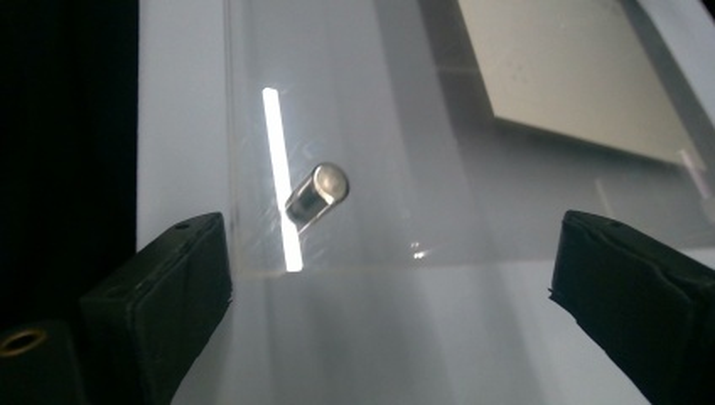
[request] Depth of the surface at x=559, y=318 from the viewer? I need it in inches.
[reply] 5.7 inches
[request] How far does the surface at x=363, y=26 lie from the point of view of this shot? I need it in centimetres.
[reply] 16.5 centimetres
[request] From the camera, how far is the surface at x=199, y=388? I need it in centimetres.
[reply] 9.0 centimetres
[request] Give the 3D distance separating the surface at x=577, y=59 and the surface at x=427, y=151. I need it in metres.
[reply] 0.150 metres
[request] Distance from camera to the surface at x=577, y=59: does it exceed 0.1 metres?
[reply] yep
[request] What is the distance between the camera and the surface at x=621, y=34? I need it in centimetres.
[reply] 26.9 centimetres
